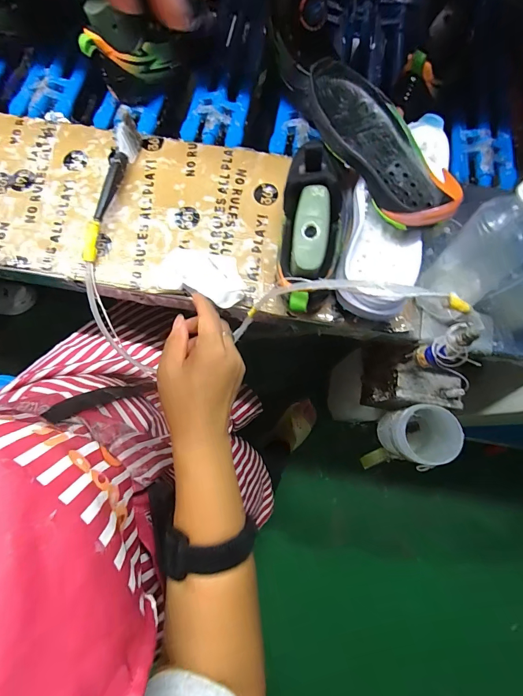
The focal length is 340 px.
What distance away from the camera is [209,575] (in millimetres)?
263

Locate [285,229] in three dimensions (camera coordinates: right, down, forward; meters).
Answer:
(0.025, -0.125, 0.355)

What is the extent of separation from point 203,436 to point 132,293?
240 mm

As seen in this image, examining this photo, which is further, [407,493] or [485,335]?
[407,493]

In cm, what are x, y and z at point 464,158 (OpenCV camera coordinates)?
(32.4, -30.4, 53.9)

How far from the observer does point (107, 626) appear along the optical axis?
0.176 m

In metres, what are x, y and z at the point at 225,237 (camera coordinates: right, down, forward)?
(-0.048, -0.146, 0.442)

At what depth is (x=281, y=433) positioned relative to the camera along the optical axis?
105.4cm

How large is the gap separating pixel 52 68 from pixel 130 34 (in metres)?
0.193

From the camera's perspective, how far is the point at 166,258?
0.423 meters

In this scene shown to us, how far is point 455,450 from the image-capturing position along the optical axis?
43.2cm

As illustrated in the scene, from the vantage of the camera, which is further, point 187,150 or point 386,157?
point 187,150

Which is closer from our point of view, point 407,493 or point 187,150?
point 187,150

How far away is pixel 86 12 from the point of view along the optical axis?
0.426m

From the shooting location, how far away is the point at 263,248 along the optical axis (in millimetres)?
439

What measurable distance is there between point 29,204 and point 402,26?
69.6 centimetres

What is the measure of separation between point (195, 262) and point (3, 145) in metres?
0.349

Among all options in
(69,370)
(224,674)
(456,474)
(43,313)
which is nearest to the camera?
(224,674)

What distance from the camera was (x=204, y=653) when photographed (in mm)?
248

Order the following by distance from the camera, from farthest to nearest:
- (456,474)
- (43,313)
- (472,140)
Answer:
(43,313) → (456,474) → (472,140)

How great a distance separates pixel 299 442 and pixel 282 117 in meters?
0.869

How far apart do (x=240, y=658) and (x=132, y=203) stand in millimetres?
494

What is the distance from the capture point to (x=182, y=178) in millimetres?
465
